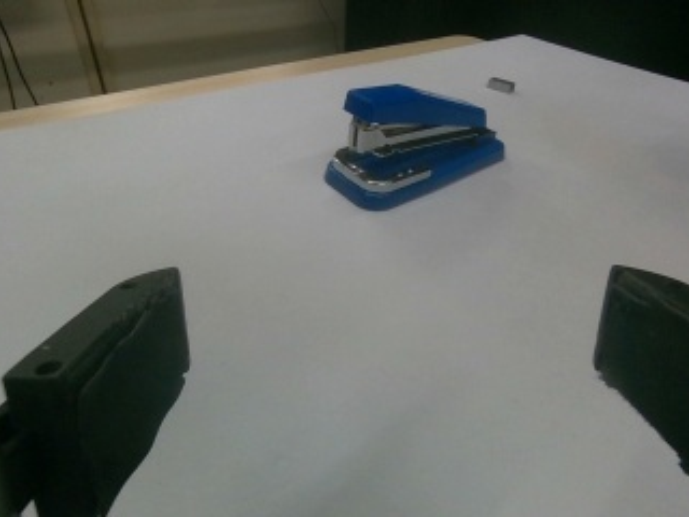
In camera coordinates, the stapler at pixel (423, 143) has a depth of 302 mm.
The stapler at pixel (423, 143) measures 67 mm across.
